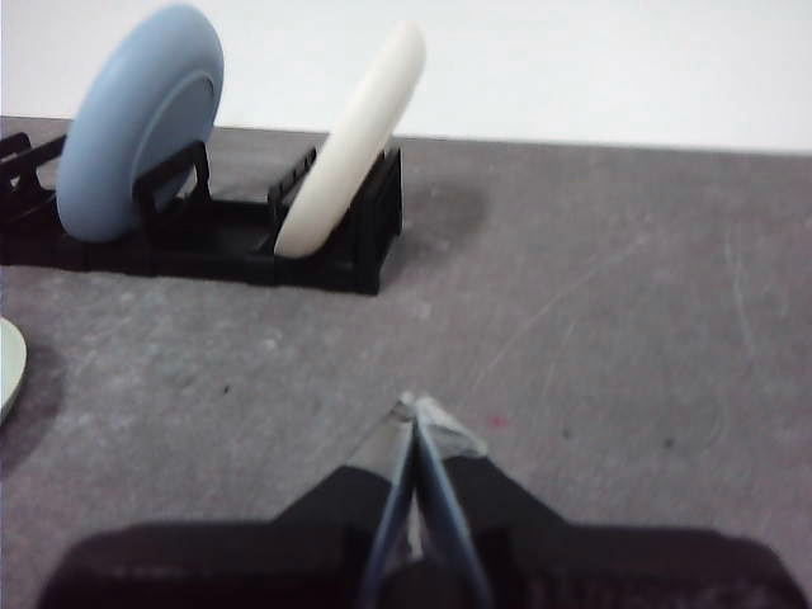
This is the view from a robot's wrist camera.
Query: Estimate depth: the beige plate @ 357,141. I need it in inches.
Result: 13.3 inches
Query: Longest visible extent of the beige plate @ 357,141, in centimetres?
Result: 17.1 centimetres
